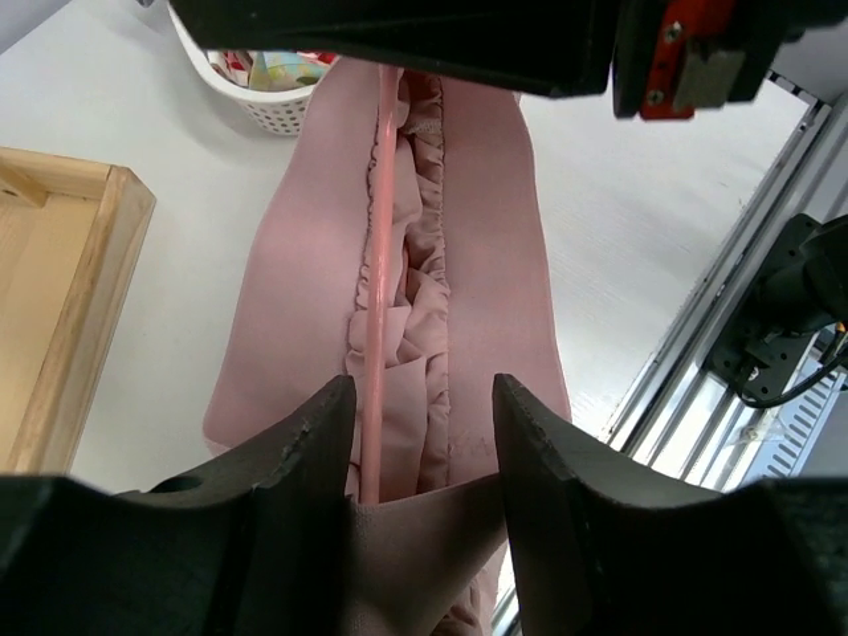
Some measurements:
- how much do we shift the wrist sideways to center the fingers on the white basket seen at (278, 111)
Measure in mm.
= left 122
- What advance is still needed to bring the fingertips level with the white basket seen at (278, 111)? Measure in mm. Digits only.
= 352
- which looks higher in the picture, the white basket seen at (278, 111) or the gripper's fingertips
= the white basket seen at (278, 111)
